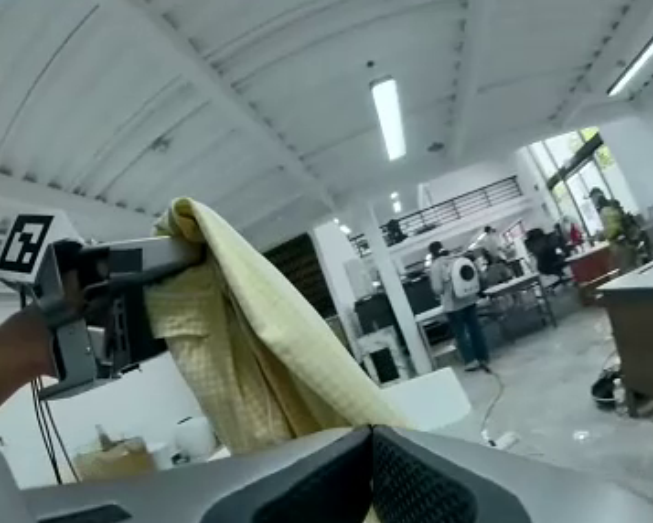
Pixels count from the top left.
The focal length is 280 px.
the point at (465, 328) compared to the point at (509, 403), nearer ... the point at (509, 403)
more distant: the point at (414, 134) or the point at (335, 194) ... the point at (335, 194)
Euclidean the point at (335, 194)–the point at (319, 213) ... 0.38 meters
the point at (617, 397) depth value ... 0.85 meters
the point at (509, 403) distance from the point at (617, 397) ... 0.89 meters
